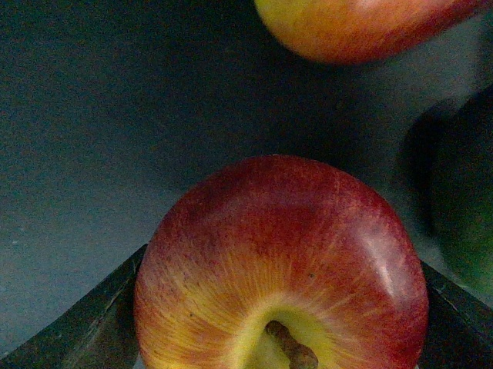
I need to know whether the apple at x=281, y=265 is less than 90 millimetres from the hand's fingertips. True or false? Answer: true
